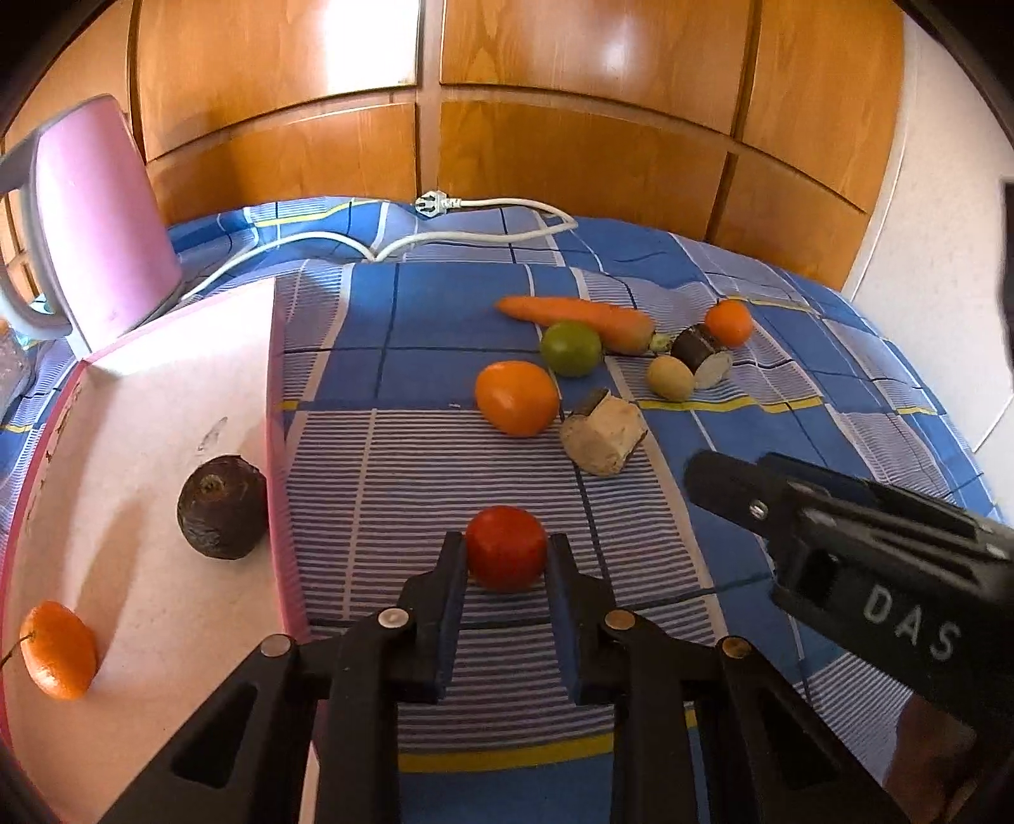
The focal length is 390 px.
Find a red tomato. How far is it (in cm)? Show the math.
Location: (505, 539)
Opposite edges: (506, 506), (506, 592)
Size in pixels = 592 - 506 = 86 px
Physical size ≈ 2.8 cm
Depth = focal length * physical size / size in pixels = 390 * 2.8 / 86 = 12.7 cm
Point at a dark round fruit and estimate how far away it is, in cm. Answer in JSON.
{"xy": [223, 502], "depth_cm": 11.2}
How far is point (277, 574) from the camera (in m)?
0.093
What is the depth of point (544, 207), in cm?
34.9
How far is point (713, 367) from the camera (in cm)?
21.0
